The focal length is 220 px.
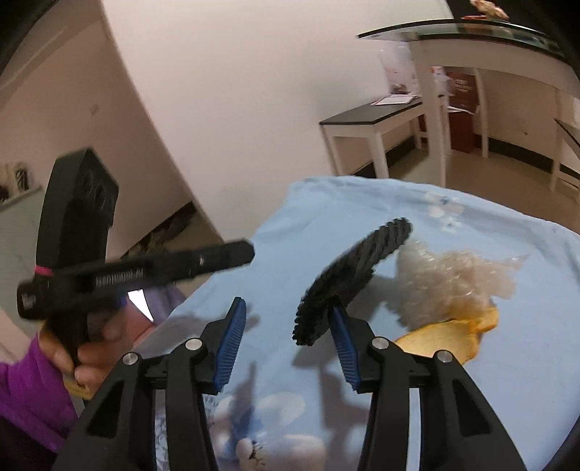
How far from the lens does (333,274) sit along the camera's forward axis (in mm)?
111

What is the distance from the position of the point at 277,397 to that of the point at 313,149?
1.000 meters

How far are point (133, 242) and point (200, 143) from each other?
4.734 ft

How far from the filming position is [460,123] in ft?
3.237

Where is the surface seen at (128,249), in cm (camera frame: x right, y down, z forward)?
(-142.7, 3.4, 161.5)

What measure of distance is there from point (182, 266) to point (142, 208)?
190.0 cm

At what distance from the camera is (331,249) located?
23.4 cm

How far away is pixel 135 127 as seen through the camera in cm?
123.2

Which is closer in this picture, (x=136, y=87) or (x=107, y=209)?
(x=107, y=209)

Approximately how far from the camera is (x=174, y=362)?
0.065 m

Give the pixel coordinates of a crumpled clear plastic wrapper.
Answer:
(450,279)

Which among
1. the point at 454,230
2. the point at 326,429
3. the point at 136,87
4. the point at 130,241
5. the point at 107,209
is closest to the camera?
the point at 326,429

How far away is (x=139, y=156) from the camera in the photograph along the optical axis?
1371 millimetres

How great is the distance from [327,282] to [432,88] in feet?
2.031

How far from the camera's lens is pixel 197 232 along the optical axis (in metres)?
1.584

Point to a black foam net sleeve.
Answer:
(353, 279)

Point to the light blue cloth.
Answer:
[508, 362]

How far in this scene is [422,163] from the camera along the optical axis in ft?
3.917

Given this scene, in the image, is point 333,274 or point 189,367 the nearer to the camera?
point 189,367

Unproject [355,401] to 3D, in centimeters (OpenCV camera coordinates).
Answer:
(4.5, 10.5, 11.9)
